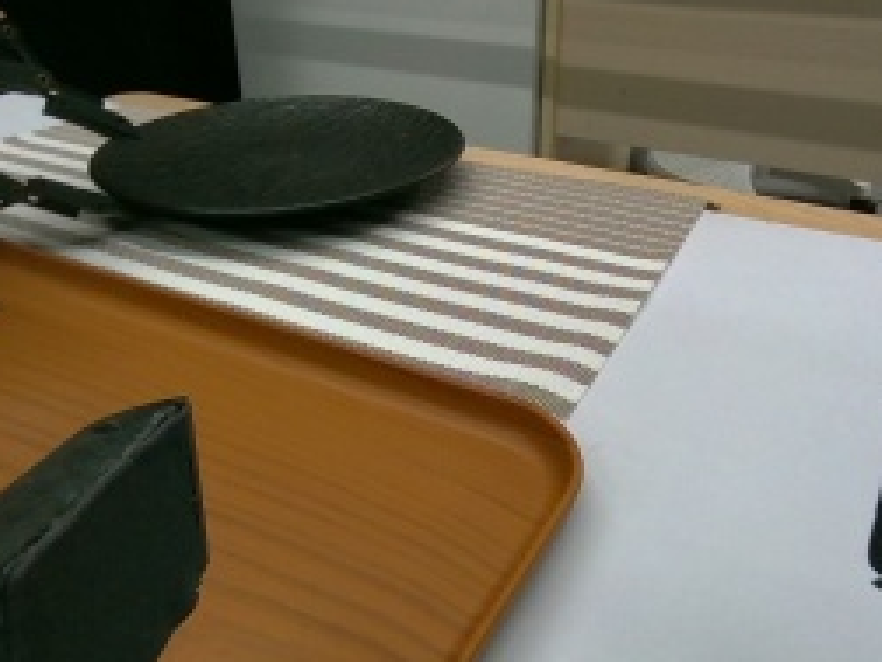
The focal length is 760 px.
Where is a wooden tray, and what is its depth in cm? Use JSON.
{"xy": [393, 481], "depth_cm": 22.9}
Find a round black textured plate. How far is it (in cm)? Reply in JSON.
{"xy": [288, 155], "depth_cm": 46.0}
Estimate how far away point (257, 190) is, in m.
0.415
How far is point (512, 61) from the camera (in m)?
1.461
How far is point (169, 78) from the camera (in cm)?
146.4
